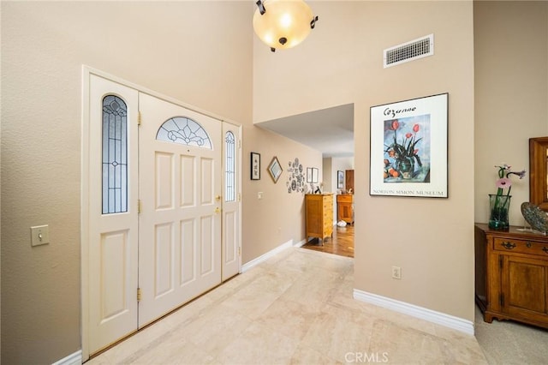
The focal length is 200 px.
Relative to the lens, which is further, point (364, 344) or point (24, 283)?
point (364, 344)

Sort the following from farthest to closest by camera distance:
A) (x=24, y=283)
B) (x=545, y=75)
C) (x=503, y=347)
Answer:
(x=545, y=75)
(x=503, y=347)
(x=24, y=283)

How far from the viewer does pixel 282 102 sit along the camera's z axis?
2746mm

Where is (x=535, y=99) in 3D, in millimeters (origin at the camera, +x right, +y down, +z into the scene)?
(2543, -803, 1928)

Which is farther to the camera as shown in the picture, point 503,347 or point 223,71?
point 223,71

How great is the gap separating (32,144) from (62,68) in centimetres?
55

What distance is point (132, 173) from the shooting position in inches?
65.8

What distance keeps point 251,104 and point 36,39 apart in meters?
2.12

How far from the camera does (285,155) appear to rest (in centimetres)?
389

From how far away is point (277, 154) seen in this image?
3.64m

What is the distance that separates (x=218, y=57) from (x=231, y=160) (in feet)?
4.23

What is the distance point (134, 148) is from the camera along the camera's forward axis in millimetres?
1688

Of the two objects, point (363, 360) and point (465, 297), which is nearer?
point (363, 360)

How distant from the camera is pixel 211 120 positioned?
7.78 feet

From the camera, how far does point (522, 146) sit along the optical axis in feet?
6.48

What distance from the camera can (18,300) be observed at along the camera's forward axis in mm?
1182

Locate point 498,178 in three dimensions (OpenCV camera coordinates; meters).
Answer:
(2.33, -0.04, 2.05)

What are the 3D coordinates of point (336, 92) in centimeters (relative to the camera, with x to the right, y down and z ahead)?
(73, -105, 231)

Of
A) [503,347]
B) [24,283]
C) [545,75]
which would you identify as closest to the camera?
[24,283]

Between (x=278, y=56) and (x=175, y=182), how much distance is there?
7.22 ft

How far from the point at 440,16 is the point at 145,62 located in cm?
271

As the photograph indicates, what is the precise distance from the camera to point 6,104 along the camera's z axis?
1.14m

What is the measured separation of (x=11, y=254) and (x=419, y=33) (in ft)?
11.6
